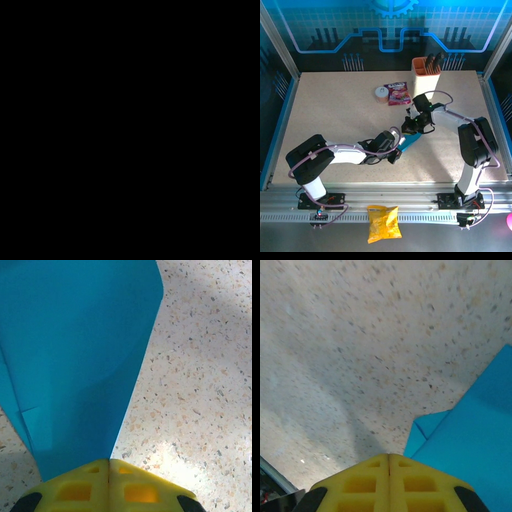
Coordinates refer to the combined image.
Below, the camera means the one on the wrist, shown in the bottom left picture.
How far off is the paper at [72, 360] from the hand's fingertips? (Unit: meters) 0.063 m
